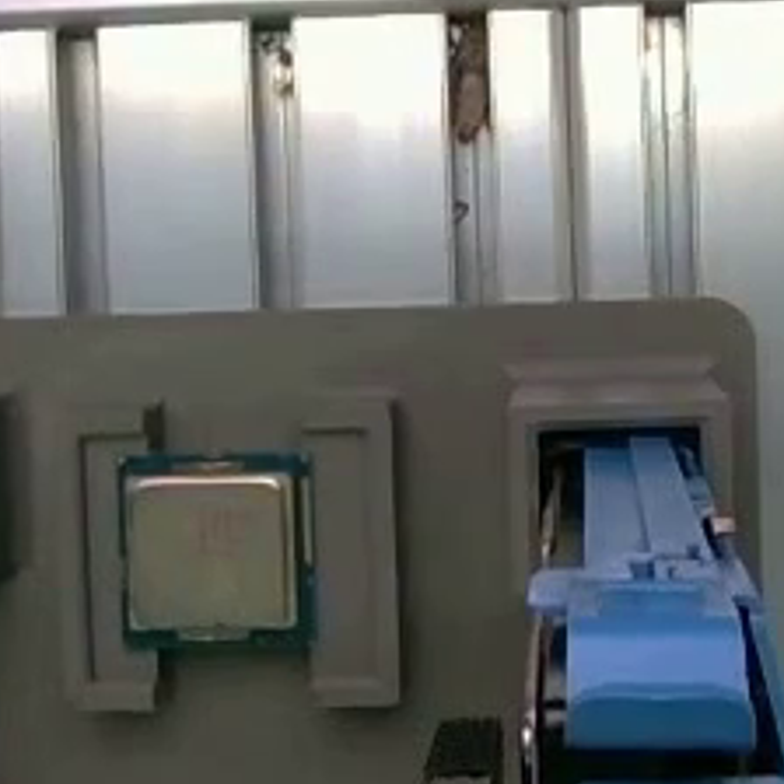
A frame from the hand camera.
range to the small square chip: 0.261 meters
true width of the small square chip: 0.035 meters
